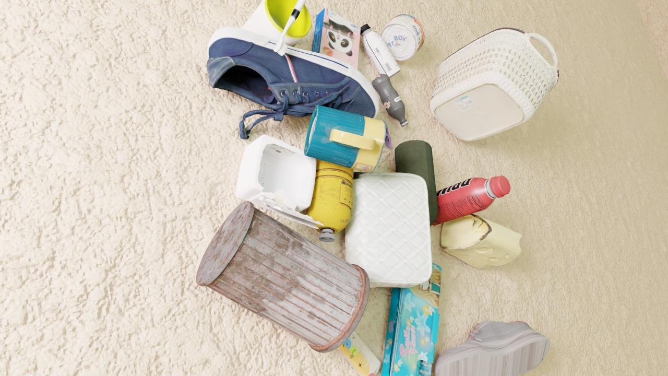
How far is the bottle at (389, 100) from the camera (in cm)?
95.0
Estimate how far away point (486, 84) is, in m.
0.922
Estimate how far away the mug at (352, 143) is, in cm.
70.6
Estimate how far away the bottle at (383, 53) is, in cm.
96.7
